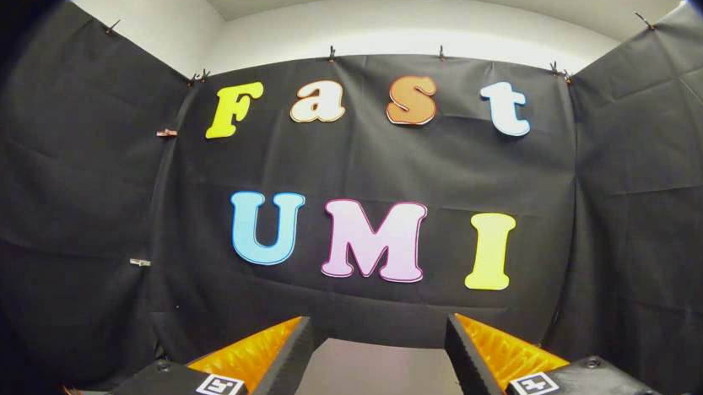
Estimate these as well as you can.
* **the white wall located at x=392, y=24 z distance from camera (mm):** 1275
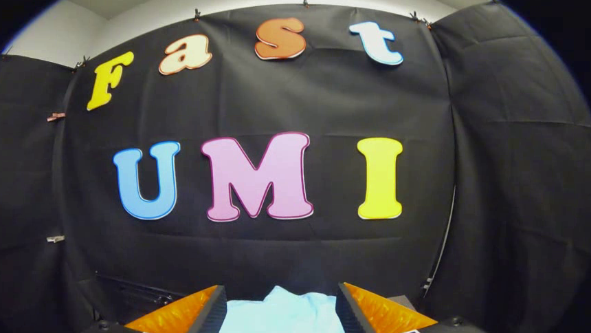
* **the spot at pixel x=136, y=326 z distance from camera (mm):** 59
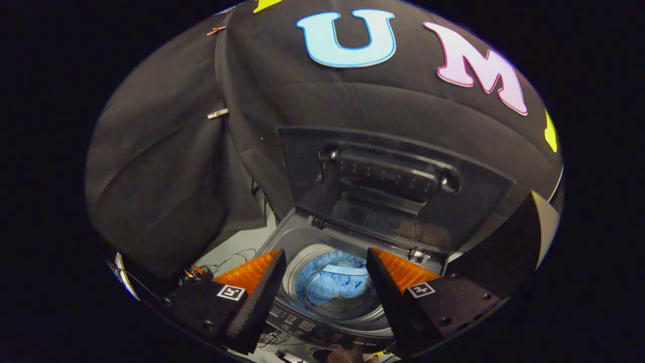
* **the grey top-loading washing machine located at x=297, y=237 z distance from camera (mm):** 365
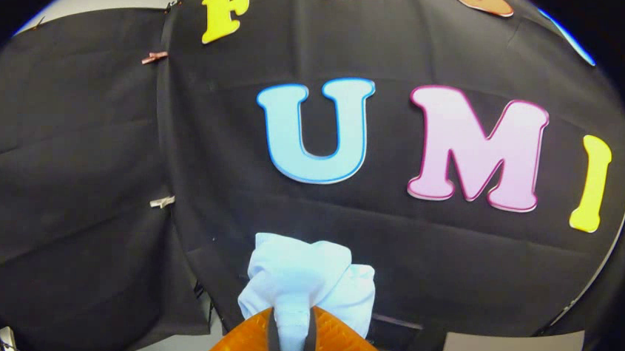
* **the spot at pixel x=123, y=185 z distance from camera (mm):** 729
